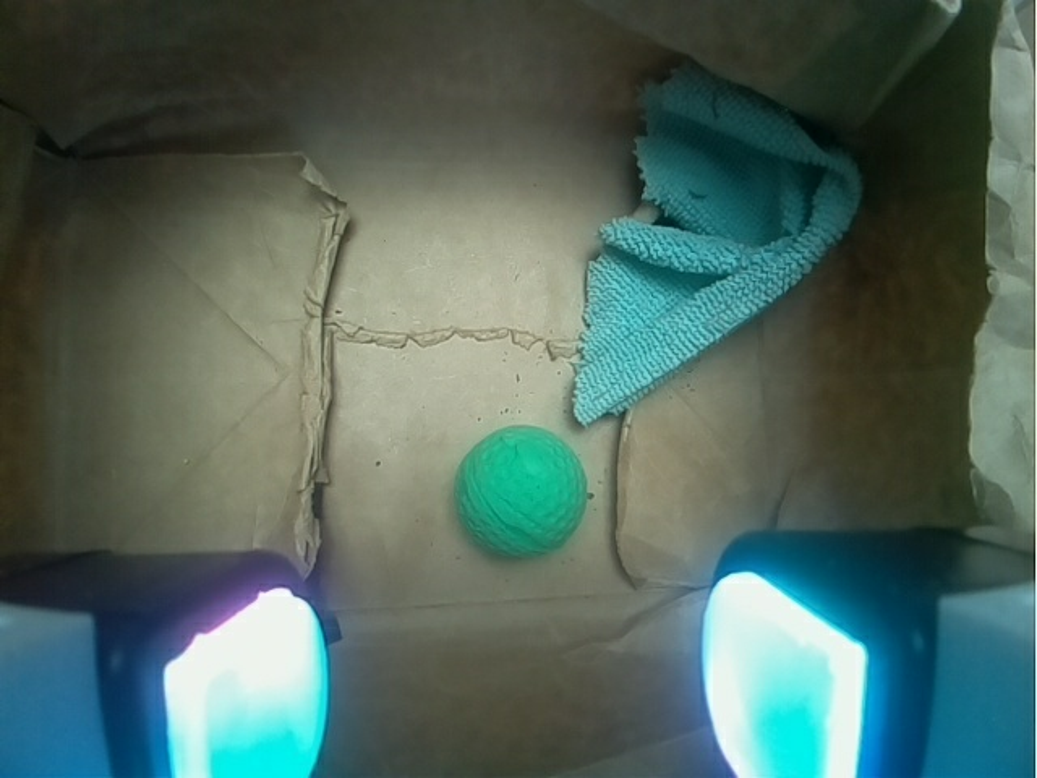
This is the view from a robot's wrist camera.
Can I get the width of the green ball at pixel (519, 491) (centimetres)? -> 4.1
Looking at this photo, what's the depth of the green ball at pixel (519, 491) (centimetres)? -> 15.6
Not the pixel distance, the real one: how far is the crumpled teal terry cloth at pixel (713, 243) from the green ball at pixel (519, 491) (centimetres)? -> 9.7
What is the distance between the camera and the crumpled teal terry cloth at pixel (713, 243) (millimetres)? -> 163
